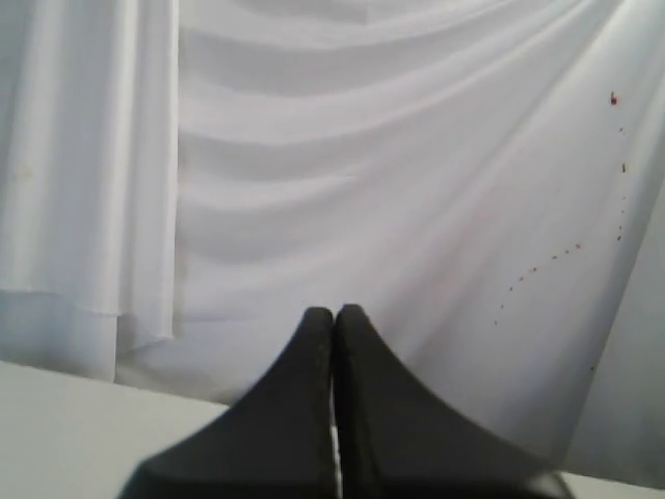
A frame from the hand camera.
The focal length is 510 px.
[INFO] the white curtain at pixel x=416, y=156 or the worktop at pixel x=63, y=425 in front: worktop
[INFO] farther target (pixel x=606, y=444, pixel x=125, y=465): pixel x=606, y=444
[INFO] depth at pixel x=560, y=205 (cm): 89
[INFO] pixel x=24, y=105 distance from viewpoint (cm): 78
[INFO] measured depth of pixel x=505, y=264 (cm): 91
[INFO] pixel x=78, y=56 depth (from camera) (cm): 81
[INFO] pixel x=317, y=151 camera depth (cm): 87
